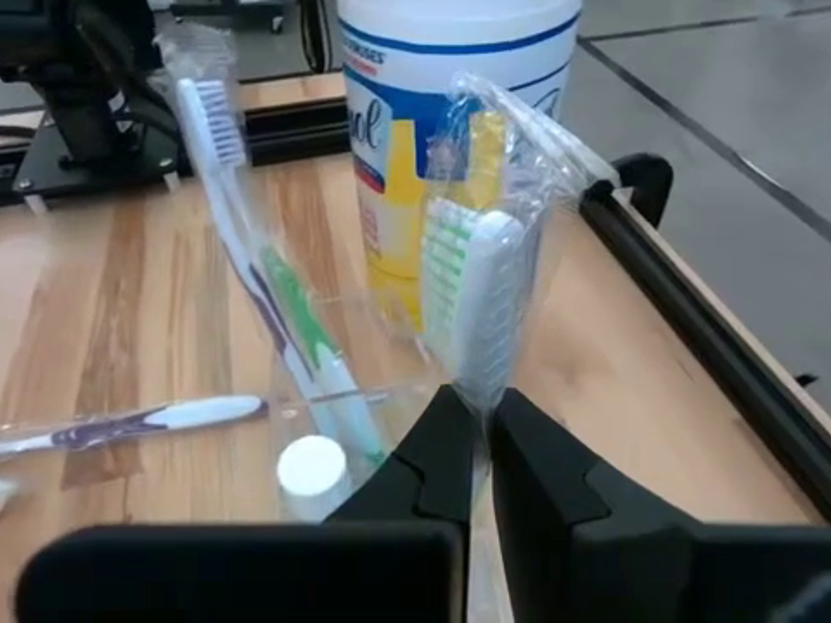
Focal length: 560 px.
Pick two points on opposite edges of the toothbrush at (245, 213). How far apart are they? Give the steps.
Actual span ≈ 15.5 cm
Endpoints: (185, 78), (348, 443)
Span in pixels = sqrt((348 - 185)^2 + (443 - 78)^2) = 400 px
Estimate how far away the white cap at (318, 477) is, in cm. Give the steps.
Actual span ≈ 2.2 cm
Endpoints: (278, 485), (346, 472)
Span in pixels = sqrt((346 - 278)^2 + (485 - 472)^2) = 69 px
Distance from the camera = focal length * actual span / span in pixels = 560 * 2.2 / 69 = 17.9 cm
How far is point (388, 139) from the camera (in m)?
0.255
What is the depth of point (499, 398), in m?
0.097
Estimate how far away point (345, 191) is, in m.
0.474
